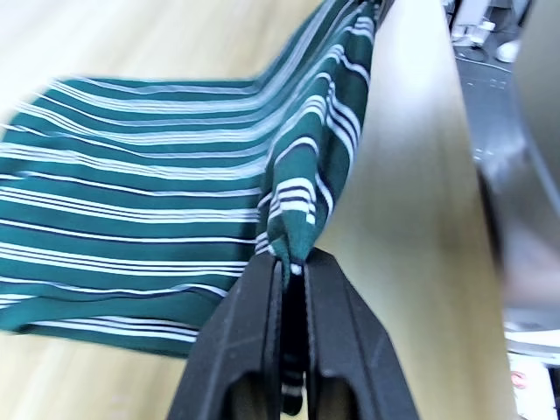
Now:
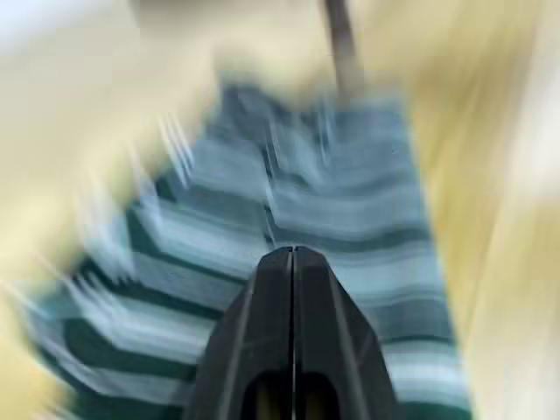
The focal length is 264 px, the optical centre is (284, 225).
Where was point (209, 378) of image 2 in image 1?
on the gripper
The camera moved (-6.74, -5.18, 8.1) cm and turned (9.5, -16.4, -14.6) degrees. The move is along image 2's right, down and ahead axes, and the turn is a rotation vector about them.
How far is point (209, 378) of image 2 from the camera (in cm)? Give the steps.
Same point in image 1: it moves with the camera, so can't triangulate
Depth by eye ≈ 5.3 cm
